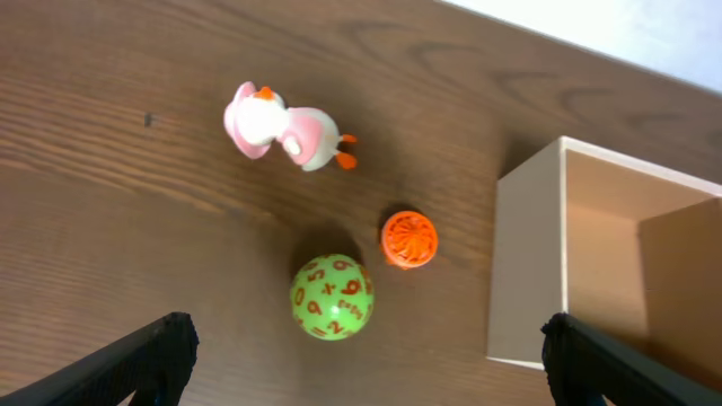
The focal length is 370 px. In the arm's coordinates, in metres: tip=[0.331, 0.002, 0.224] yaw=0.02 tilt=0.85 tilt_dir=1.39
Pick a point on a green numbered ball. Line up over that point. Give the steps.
Green numbered ball: pixel (332, 288)
Spot straight below the gripper: (297, 342)
Error right in the image: about 0.018 m
Error up in the image: about 0.036 m
Image right, in the arm's axes = (cos(yaw), sin(yaw)) = (cos(0.02), sin(0.02)) = (1.000, 0.020)
Image up, in the arm's axes = (-sin(yaw), cos(yaw)) = (-0.020, 1.000)
Move = error right * image right + error up * image up = 0.018 * (1.000, 0.020) + 0.036 * (-0.020, 1.000) = (0.017, 0.036) m
New position = tip + move = (0.331, 0.002) + (0.017, 0.036) = (0.348, 0.038) m
Distance to move = sqrt(0.017^2 + 0.036^2) = 0.040 m
Already lined up (within 0.02 m)? 0.040 >= 0.02, so no
